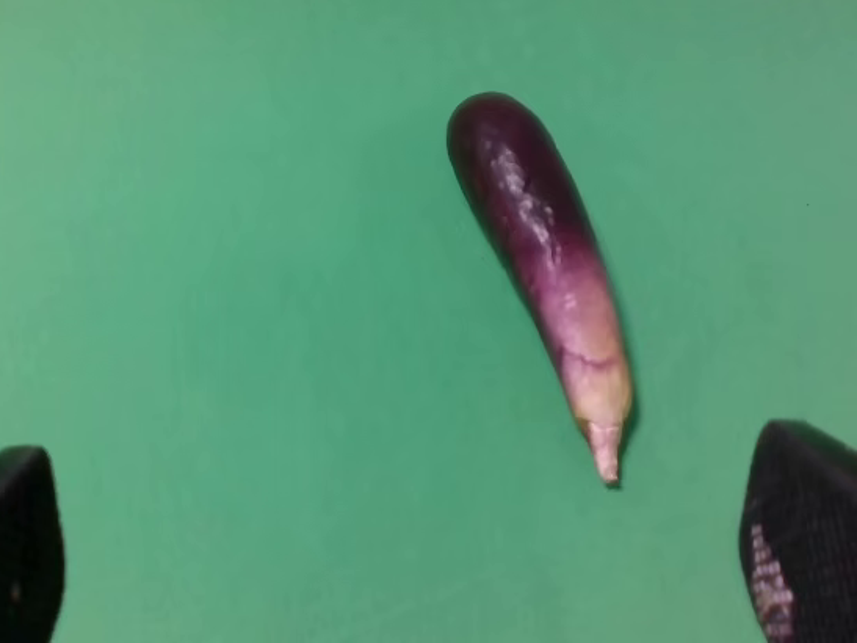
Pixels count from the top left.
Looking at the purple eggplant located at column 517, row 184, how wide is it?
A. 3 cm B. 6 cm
A
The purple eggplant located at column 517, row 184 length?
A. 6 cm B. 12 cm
B
